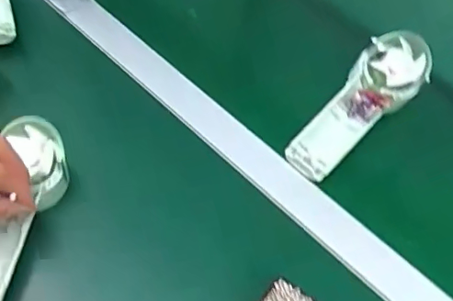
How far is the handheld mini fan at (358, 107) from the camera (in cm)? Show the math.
Edge pixels: (294, 168), (423, 38)
Real size ≈ 17.9 cm
Size in the image = √((423 - 294)² + (168 - 38)²) = 183 px
Focal length ≈ 510 px
Distance from the camera = focal length × real size / size in the image = 510 × 17.9 / 183 = 49.9 cm
